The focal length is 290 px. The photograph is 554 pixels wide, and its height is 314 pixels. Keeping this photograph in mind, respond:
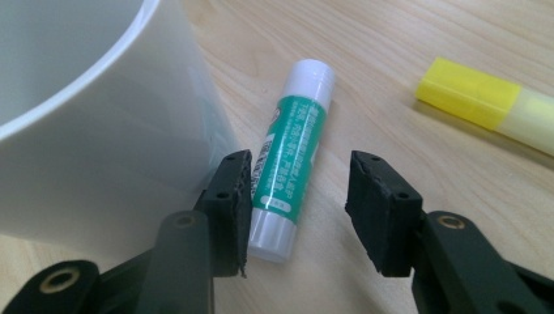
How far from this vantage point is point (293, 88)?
139mm

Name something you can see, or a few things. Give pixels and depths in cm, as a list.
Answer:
- green glue stick [292,153]: 12.1 cm
- yellow highlighter [488,100]: 13.1 cm

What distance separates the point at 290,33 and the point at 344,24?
3.8cm

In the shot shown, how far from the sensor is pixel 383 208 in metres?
0.074

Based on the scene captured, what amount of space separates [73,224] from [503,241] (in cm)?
15.1

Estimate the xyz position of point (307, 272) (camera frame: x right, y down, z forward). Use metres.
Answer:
(0.013, 0.049, 0.118)

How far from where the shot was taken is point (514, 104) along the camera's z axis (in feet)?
0.418

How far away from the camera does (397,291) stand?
0.111m

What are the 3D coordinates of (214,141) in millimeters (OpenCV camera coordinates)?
(-18, -4, 85)

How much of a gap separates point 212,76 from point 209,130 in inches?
4.28

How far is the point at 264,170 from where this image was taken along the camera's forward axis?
0.118 metres

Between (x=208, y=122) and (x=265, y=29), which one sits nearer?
(x=208, y=122)

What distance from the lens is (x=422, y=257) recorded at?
0.068 meters

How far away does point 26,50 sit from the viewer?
0.102 m

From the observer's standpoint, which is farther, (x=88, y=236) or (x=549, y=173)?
(x=549, y=173)

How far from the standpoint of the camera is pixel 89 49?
0.364ft

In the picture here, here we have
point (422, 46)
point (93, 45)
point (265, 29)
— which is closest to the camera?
point (93, 45)

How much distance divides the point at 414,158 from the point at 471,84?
1.77 inches
